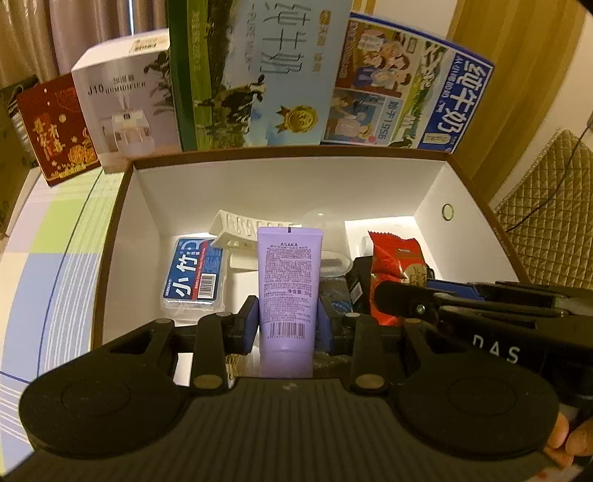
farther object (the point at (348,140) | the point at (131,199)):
The point at (348,140)
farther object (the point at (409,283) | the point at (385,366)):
The point at (409,283)
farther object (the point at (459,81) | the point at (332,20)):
The point at (459,81)
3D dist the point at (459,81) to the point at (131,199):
481 millimetres
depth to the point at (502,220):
683 millimetres
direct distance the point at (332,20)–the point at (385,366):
327 millimetres
